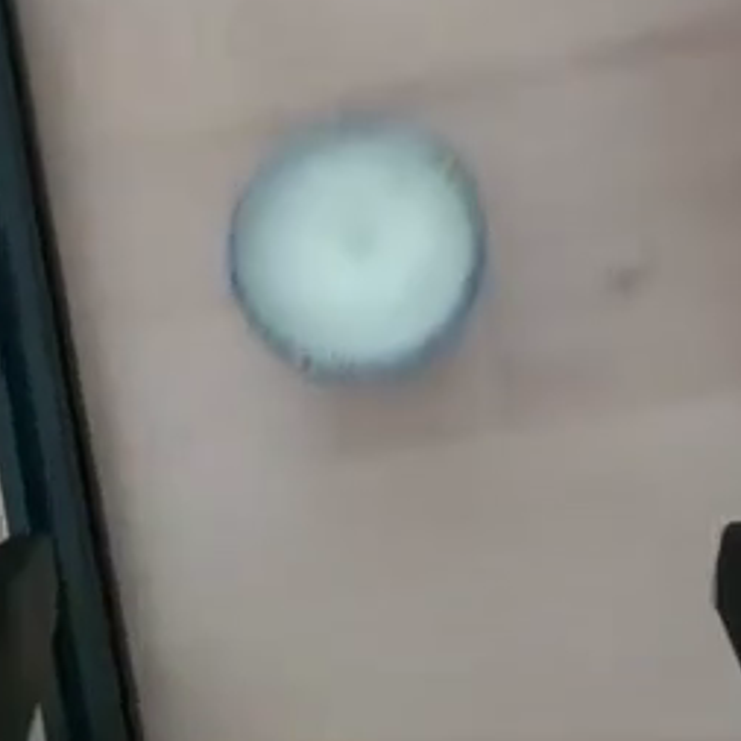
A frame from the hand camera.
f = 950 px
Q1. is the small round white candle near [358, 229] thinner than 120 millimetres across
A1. Yes.

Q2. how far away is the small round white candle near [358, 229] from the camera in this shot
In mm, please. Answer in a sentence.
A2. Relative to the camera, the small round white candle near [358, 229] sits at a depth of 225 millimetres.

